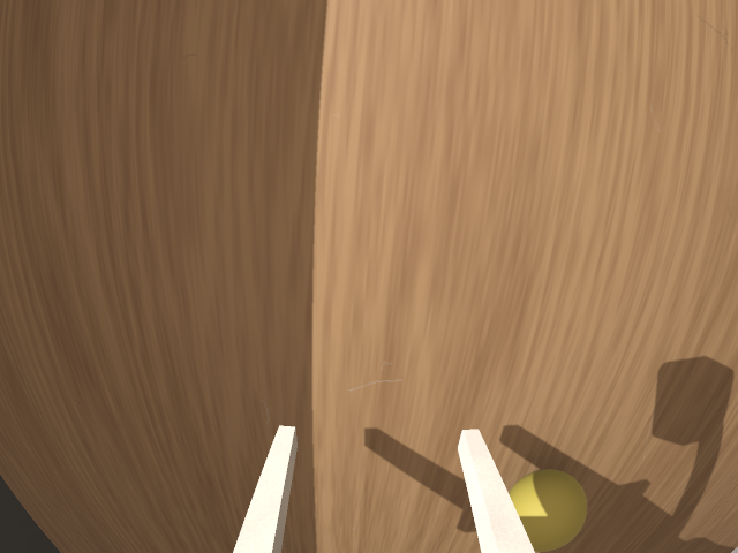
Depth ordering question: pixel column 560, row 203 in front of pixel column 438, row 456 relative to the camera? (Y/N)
Y
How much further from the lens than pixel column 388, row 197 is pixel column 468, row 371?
2.6 cm
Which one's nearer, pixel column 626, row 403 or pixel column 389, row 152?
pixel column 389, row 152
